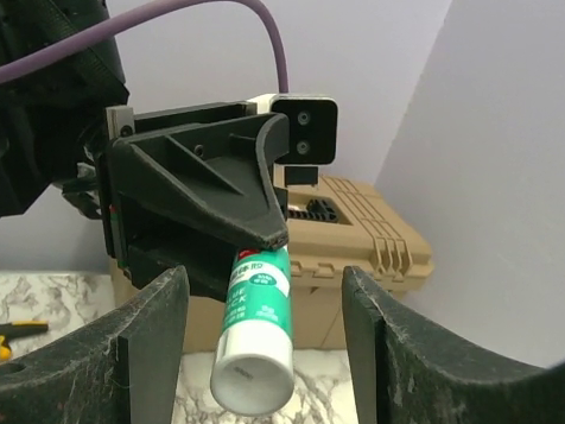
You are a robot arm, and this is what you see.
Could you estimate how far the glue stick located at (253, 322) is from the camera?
roughly 0.114m
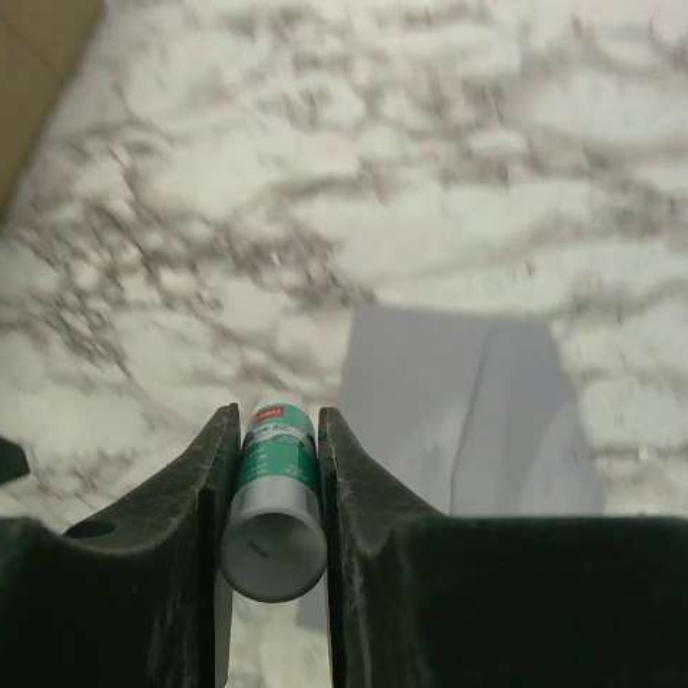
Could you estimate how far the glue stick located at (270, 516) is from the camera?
roughly 0.101m
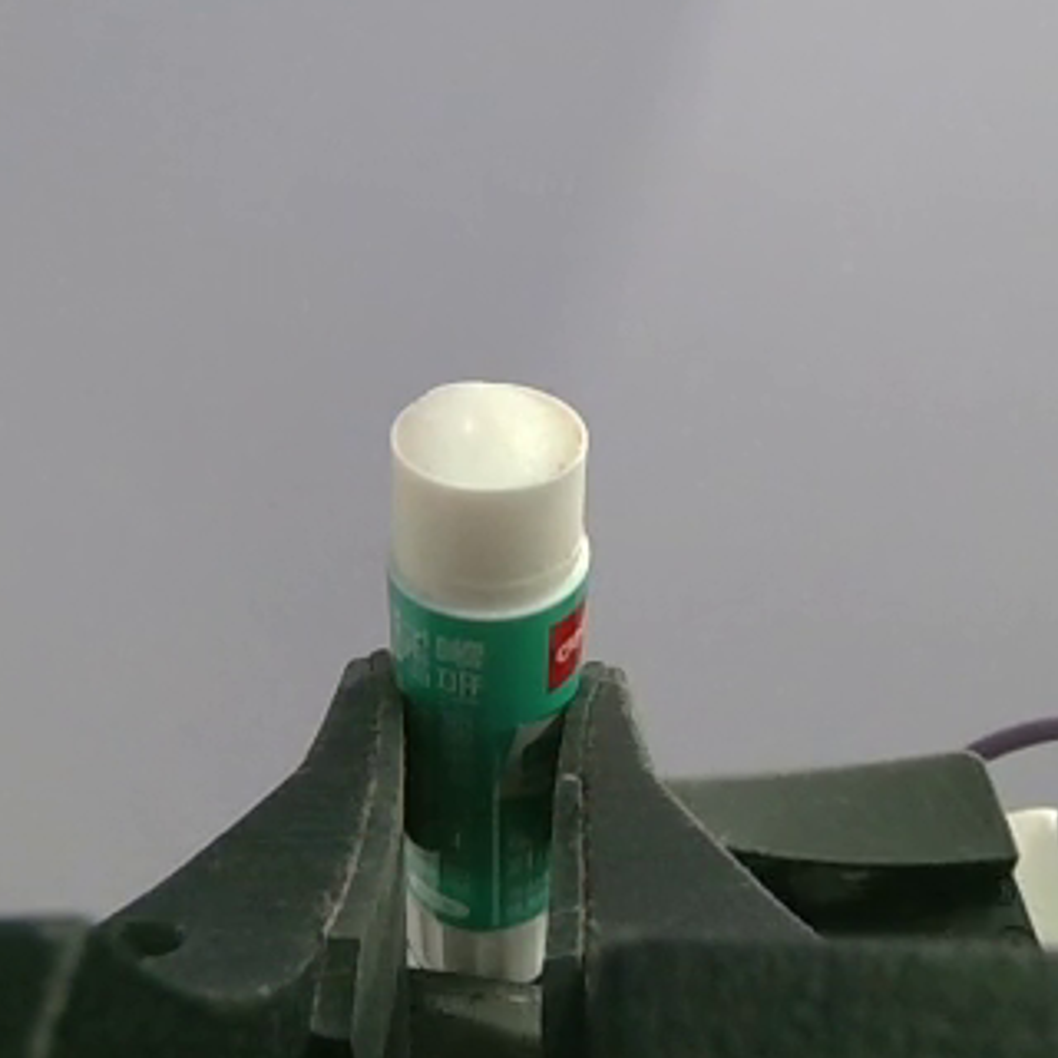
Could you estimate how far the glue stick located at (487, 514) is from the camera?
roughly 0.114m
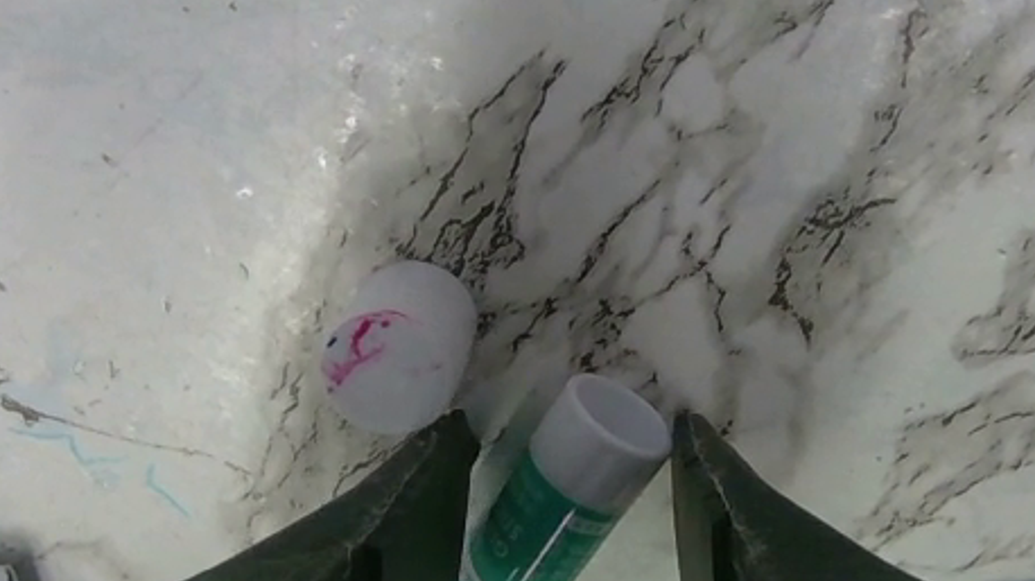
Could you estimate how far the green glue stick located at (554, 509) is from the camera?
roughly 0.139m
